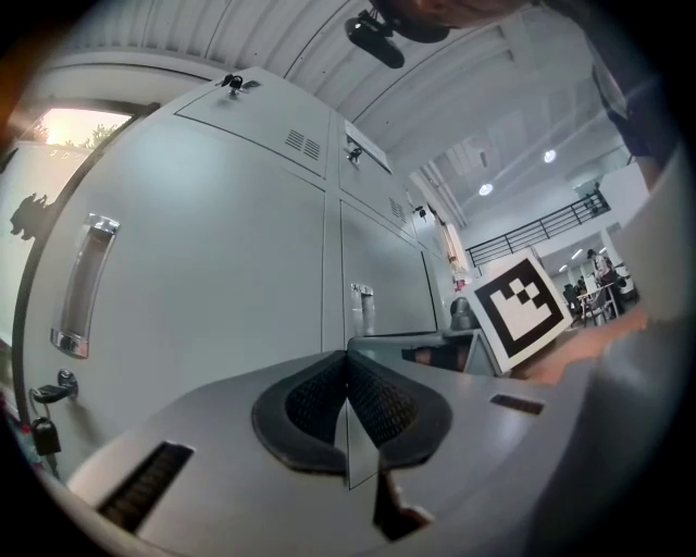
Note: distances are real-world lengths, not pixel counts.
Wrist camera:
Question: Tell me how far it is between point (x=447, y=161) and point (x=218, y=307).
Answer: About 523 centimetres

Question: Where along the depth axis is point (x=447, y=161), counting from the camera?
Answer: About 341 centimetres

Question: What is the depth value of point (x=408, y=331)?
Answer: About 27 centimetres

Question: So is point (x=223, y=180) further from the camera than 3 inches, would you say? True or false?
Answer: True

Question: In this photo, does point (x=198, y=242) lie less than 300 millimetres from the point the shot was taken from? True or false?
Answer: True

